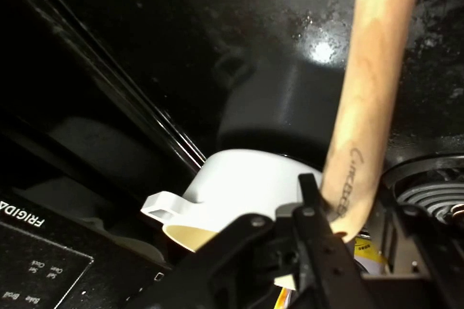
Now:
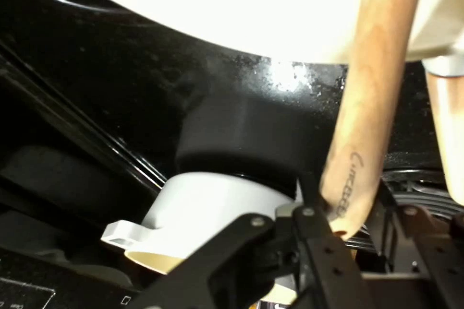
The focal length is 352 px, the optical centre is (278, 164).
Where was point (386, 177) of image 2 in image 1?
[450, 163]
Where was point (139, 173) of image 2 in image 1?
[181, 148]
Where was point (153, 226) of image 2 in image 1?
[195, 200]
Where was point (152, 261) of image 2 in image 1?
[188, 236]
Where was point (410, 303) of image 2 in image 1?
on the gripper
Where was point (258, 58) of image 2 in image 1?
[329, 14]
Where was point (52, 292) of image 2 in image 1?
[90, 259]
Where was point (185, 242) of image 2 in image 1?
[227, 217]
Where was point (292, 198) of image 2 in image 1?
hidden
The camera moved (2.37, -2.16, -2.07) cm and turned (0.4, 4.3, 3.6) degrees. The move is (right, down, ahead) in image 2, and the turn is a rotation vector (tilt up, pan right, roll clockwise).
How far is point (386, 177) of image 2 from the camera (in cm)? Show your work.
Same point in image 1: (450, 163)
Lens distortion: small
Without the rotation = (450, 163) rotated by (-0.4, -4.3, -3.6) degrees = (418, 156)
Parallax in x = 418 − 386 = 32 px
Pixels from centre = 418 − 278 = 140 px
Depth = (focal length × move right − pixels from centre × move ahead) / parallax = (352 × 2.37 − 140 × (-2.07)) / 32 = (834.24 − (-289.8)) / 32 = 1124.04 / 32 = 35.1 cm
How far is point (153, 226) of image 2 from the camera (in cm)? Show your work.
Same point in image 1: (195, 200)
Lens distortion: small
Without the rotation = (195, 200) rotated by (-0.4, -4.3, -3.6) degrees = (169, 209)
Parallax in y = 209 − 226 = -17 px
Pixels from centre = 209 − 164 = 45 px
Depth = (focal length × move down − pixels from centre × move ahead) / parallax = (352 × (-2.16) − 45 × (-2.07)) / (-17) = (-760.32 − (-93.15)) / (-17) = -667.17 / (-17) = 39.2 cm
